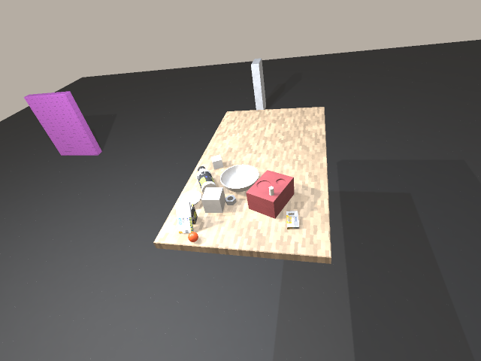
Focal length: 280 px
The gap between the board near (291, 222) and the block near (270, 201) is 1.8cm.
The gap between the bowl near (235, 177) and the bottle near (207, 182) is 2.1cm.
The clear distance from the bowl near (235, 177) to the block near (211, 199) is 2.1cm.
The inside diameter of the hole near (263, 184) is 4.5cm.
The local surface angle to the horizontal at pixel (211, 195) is 0°.
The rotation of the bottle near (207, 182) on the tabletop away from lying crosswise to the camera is 71°.
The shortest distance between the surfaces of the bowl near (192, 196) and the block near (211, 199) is 2.4cm.
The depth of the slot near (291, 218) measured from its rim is 0.5cm.
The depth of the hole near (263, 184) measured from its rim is 0.3cm.
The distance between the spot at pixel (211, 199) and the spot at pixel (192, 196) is 13.7cm.
